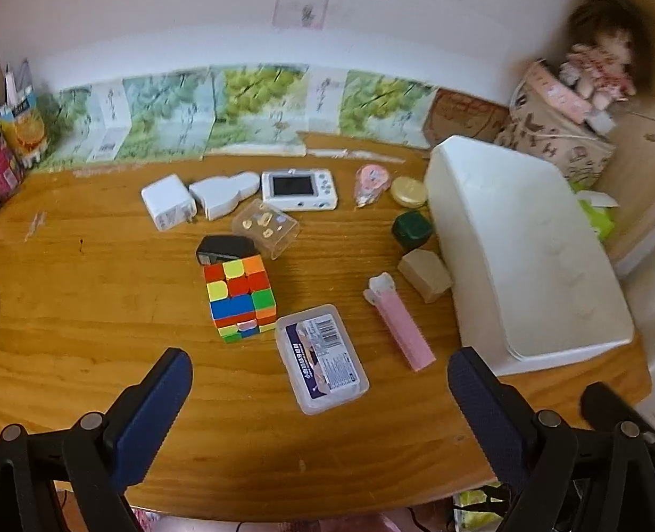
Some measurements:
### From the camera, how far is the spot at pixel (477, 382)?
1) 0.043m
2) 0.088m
2) 0.088m

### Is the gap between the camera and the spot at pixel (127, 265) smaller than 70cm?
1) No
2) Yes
2) Yes

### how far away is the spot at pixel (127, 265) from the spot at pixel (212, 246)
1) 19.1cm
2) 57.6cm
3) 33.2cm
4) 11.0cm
4) 11.0cm

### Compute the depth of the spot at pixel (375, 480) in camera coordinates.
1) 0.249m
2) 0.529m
1) 0.249m

